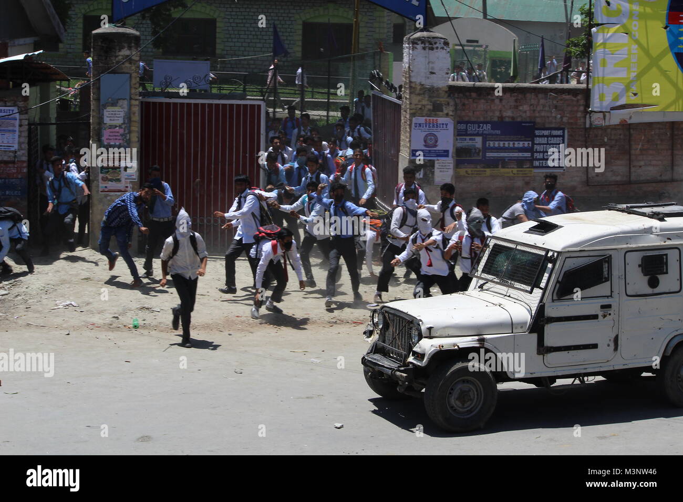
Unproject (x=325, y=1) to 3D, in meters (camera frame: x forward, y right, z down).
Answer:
(36.12, -0.72, -11.19)

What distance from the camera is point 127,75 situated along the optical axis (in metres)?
13.8

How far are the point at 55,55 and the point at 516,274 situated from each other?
32.2 metres

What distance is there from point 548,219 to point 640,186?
9.10 meters

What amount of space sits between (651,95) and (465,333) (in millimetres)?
10784

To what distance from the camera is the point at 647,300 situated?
25.2 ft

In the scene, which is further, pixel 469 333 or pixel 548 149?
pixel 548 149

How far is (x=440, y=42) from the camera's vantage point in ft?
47.7

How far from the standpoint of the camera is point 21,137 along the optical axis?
13555 millimetres

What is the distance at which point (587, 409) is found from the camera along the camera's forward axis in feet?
26.8

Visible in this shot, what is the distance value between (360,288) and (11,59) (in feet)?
21.9

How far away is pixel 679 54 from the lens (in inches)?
629

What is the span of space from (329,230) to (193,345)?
309 centimetres

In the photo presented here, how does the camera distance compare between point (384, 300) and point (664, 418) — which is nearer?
point (664, 418)

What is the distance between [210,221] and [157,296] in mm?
3129

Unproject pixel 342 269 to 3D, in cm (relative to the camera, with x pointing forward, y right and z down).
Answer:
(1420, 2, 32)

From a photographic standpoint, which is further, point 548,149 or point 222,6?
point 222,6

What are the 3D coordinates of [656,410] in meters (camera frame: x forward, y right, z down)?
(8.00, 3.13, 1.58)

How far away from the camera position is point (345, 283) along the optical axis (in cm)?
1333

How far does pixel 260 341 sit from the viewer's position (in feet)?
34.8
